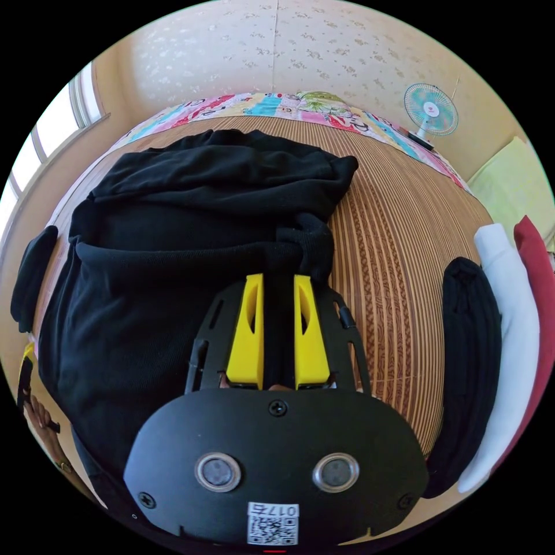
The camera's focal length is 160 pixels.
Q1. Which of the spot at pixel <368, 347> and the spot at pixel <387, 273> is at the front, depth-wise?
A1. The spot at pixel <368, 347>.

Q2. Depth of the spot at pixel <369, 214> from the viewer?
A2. 8.4 in.

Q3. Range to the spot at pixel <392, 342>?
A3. 5.7 in.

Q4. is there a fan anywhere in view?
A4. Yes, there's a fan at the back right.

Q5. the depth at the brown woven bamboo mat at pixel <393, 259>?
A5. 7.3 in.

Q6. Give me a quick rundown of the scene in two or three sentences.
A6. A gripper with yellow fingers is over a bed covered with a brown striped mat, with a large black garment spread out in front of it. Black, white and red folded or rolled fabric items sit along the right side. Behind the bed is a pale patterned wall, and there are windows on the left.

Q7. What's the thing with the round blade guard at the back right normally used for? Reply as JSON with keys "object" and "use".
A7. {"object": "electric fan", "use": "blowing air to cool people or a room"}

